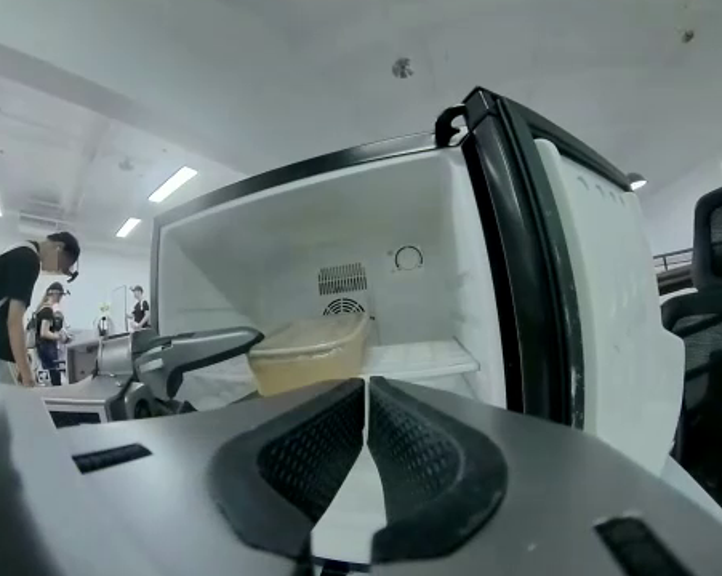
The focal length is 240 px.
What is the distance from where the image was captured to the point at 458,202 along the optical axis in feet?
0.621

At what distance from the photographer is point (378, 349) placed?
357 millimetres

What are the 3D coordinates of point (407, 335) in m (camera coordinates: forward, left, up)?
(0.381, -0.073, -0.076)

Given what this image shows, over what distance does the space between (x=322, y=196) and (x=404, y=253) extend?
191 mm

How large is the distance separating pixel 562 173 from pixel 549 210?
0.128 feet

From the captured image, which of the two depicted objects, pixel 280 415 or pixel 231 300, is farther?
pixel 231 300

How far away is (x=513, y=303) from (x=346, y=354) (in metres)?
0.139

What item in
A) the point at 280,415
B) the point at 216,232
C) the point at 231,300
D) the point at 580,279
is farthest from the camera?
the point at 231,300

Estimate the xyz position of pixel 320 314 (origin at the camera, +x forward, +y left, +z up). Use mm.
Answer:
(421, 70, -47)

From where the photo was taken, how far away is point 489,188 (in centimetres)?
15.0

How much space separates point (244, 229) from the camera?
0.280 meters

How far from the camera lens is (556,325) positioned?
12.2cm

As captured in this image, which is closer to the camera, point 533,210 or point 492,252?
point 533,210

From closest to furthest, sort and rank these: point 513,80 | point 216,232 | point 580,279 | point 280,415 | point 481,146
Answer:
point 280,415, point 580,279, point 481,146, point 216,232, point 513,80

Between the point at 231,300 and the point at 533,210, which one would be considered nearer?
the point at 533,210

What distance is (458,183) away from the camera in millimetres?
182

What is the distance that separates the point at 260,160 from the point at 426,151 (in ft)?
6.226

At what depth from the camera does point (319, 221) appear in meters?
0.290

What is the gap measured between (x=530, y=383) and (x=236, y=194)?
1.011 ft

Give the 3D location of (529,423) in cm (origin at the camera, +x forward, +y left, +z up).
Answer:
(6.4, -5.3, -4.5)

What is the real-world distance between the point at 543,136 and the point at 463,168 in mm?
72

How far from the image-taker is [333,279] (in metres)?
0.414

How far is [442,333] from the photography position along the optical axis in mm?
365
